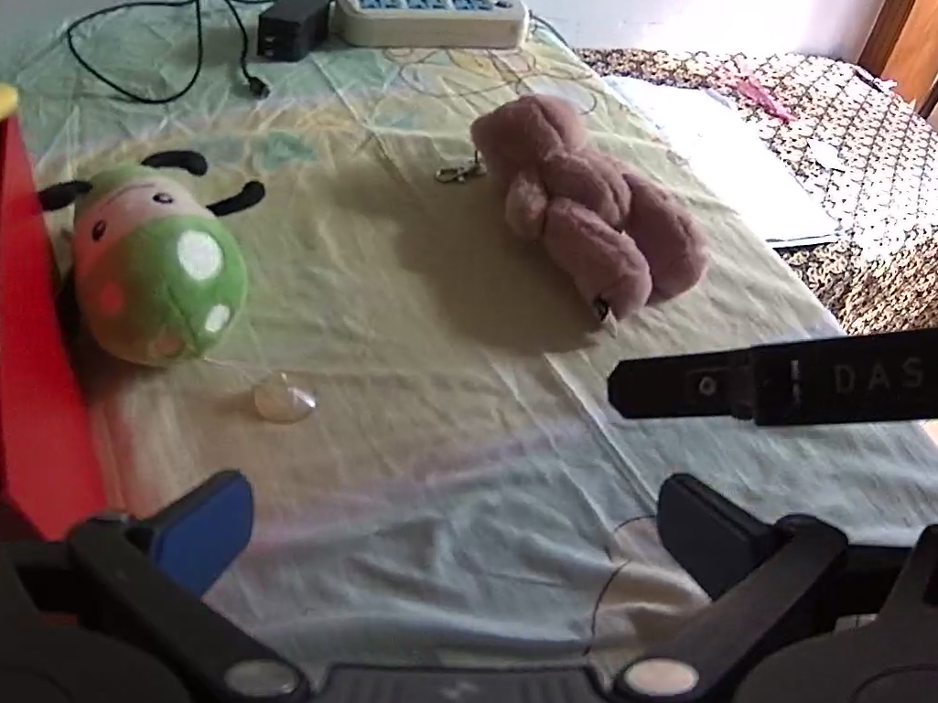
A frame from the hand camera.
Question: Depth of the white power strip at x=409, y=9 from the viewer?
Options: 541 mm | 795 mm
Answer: 541 mm

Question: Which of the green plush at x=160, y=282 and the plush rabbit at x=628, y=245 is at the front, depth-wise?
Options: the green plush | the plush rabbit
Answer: the green plush

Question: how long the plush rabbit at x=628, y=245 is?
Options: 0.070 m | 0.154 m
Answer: 0.154 m

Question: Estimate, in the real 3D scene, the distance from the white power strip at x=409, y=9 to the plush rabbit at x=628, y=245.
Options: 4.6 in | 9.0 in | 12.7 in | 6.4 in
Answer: 12.7 in

